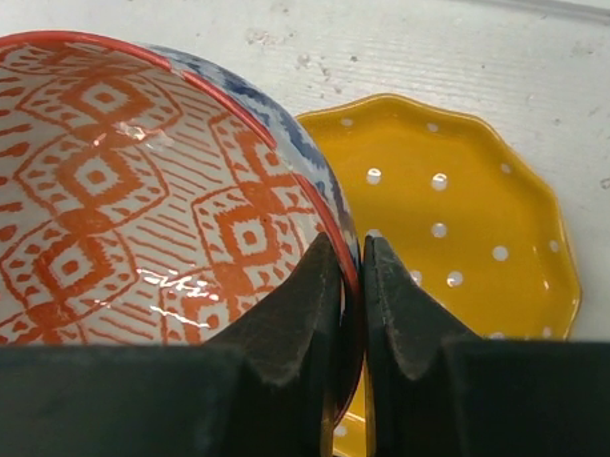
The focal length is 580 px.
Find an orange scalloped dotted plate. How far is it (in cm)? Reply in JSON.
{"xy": [442, 189], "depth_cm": 31.2}
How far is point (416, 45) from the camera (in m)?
0.366
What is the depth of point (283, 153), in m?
0.115
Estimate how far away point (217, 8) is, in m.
0.391
